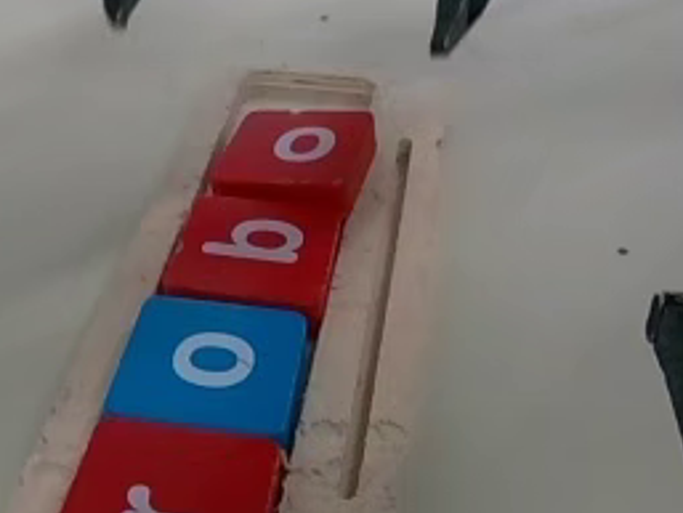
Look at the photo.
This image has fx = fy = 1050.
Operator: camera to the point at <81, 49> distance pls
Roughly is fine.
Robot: 29 centimetres
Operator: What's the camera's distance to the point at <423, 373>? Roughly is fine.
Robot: 20 centimetres
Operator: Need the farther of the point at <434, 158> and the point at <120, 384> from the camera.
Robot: the point at <434, 158>
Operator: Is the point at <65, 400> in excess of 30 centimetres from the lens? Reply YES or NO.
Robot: NO
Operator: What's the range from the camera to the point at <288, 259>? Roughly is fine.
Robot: 21 centimetres
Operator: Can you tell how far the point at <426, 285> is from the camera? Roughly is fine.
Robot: 21 centimetres
